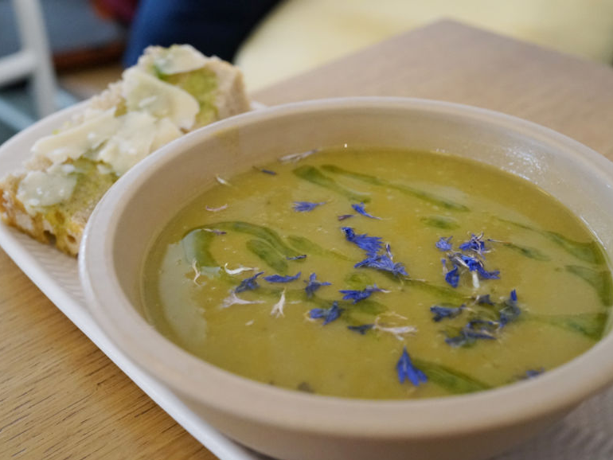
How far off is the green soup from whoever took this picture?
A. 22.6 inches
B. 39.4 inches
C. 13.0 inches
C.

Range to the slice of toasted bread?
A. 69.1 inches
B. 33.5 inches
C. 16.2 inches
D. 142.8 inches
C.

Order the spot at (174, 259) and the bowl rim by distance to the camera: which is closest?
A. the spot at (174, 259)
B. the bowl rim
B.

